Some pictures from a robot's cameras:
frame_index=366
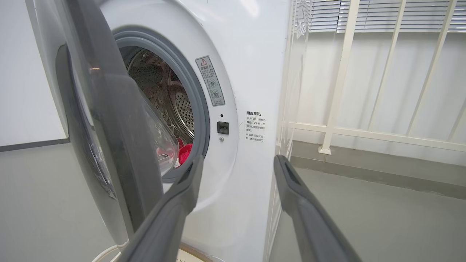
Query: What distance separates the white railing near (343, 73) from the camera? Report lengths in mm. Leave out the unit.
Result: 1033
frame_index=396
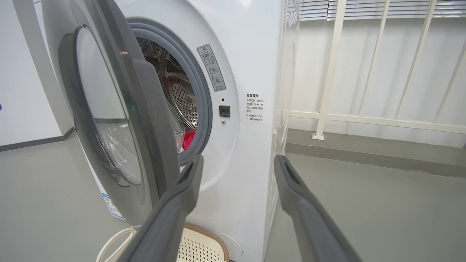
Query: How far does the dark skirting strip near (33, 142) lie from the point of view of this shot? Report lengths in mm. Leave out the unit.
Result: 1437
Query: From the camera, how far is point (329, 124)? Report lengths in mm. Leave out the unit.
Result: 1311
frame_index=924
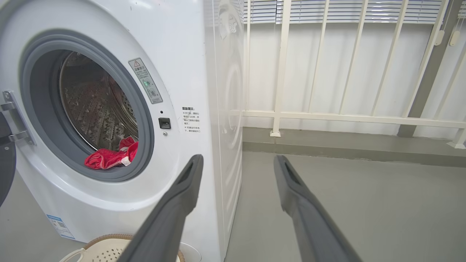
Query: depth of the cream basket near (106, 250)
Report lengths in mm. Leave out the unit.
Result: 505
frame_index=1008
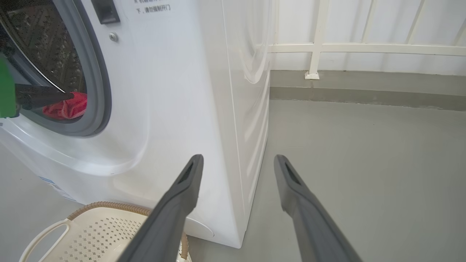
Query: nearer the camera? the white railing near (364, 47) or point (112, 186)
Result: point (112, 186)
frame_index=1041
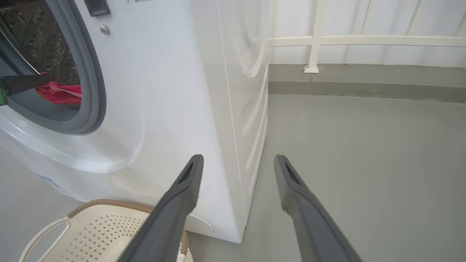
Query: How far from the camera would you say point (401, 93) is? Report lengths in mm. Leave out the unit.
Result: 821
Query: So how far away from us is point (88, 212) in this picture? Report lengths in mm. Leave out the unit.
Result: 400
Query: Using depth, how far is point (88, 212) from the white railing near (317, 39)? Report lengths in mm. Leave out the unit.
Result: 1176
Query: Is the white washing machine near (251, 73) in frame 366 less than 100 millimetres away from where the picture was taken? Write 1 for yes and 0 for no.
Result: 0
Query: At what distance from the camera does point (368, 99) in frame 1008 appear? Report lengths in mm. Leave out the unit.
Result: 874
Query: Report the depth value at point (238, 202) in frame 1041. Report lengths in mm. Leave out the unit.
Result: 326
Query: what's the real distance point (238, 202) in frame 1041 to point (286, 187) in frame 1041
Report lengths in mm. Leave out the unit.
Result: 256
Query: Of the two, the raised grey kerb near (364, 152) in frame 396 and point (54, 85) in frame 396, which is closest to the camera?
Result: raised grey kerb near (364, 152) in frame 396
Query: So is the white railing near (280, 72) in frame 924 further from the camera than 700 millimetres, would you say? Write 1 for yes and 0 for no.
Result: 1
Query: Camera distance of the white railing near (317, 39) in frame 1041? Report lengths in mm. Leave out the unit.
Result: 922
